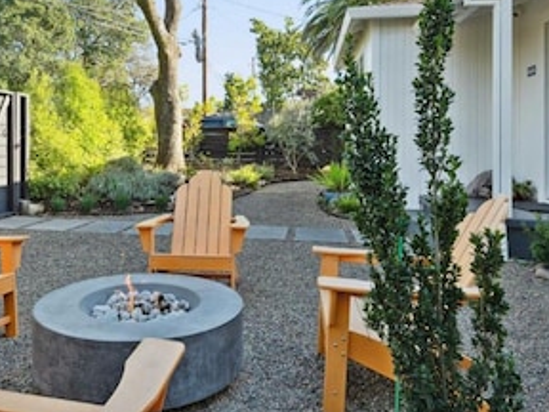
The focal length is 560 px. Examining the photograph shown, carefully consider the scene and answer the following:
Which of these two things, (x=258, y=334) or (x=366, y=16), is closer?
(x=258, y=334)

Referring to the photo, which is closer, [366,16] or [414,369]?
[414,369]

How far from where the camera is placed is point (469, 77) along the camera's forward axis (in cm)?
749

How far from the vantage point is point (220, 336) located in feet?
8.27

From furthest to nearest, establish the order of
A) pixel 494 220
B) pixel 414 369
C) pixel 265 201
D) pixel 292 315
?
pixel 265 201, pixel 292 315, pixel 494 220, pixel 414 369

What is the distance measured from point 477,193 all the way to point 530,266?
7.67 feet

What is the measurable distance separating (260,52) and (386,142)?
19.5 meters

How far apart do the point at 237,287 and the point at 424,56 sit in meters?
3.28

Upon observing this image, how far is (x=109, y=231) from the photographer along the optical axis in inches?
262

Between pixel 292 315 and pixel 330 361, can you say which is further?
pixel 292 315

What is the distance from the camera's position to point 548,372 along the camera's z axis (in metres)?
3.03

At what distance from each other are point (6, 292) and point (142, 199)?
5.18 metres

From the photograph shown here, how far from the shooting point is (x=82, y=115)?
9.99m

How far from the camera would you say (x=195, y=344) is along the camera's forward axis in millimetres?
2405

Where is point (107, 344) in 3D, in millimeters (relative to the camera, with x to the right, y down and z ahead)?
(-687, 557, 2288)

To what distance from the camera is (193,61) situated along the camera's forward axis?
19012mm

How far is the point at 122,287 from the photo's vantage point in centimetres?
301

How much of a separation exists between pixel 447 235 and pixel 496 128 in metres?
4.54

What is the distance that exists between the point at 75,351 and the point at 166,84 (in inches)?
346

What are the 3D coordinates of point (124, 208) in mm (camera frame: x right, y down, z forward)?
(-2193, 31, 8003)

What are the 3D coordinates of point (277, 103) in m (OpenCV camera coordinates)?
(0.04, -3.44, 18.62)

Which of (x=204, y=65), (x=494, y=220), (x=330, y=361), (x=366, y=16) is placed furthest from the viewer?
(x=204, y=65)

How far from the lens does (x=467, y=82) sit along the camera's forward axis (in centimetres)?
751
